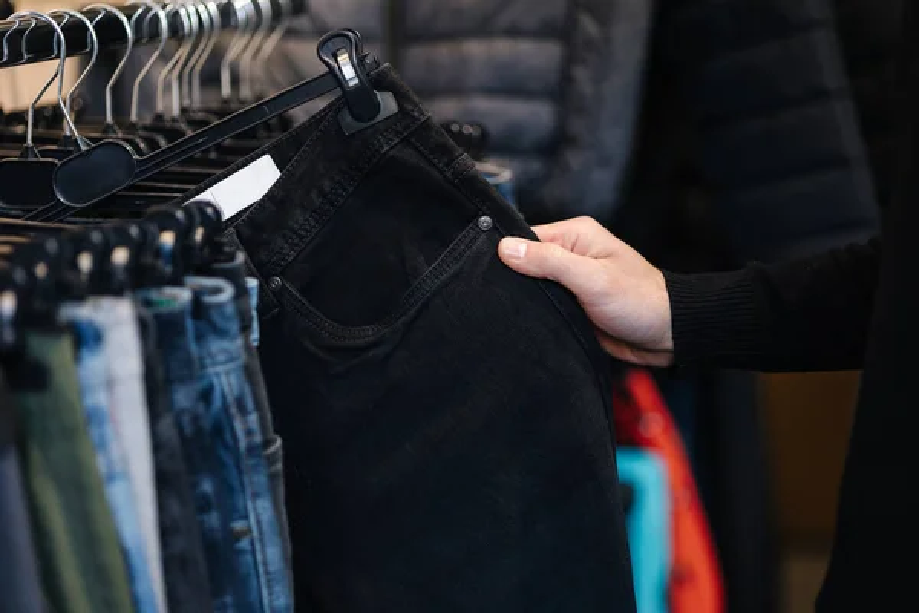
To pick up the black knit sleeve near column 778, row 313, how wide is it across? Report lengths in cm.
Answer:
8.7 cm.
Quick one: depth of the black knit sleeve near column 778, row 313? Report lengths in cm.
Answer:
136.4 cm.
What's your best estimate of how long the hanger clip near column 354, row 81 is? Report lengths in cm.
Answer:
7.0 cm.
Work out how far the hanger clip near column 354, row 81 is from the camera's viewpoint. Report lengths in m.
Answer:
1.178 m.
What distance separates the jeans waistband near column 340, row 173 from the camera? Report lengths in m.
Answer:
1.198 m.
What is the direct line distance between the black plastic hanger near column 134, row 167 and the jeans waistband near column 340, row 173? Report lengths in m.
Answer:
0.144 m.
